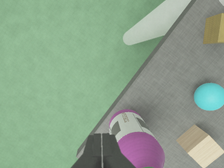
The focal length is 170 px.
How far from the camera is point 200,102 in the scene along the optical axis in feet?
0.864

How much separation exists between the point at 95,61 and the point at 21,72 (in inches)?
20.15

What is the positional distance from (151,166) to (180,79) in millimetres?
169

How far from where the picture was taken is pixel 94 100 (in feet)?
4.066

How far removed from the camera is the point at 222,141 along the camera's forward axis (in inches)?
12.30

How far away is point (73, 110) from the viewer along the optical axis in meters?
1.239

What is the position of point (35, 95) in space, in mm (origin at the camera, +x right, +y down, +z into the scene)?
(-553, 90, 1199)

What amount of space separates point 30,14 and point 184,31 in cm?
111.1

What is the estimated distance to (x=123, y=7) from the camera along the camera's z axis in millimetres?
1158

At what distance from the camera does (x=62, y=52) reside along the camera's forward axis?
116.9 centimetres

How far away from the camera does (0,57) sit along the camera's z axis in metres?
1.139

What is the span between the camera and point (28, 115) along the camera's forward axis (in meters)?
1.217

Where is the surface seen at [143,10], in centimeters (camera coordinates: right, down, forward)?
(19.6, -46.5, 117.1)

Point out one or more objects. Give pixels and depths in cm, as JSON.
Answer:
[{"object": "bottle", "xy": [137, 143], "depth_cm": 18.2}, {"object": "ball", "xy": [210, 96], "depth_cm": 25.4}, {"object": "cube", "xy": [200, 146], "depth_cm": 26.3}]
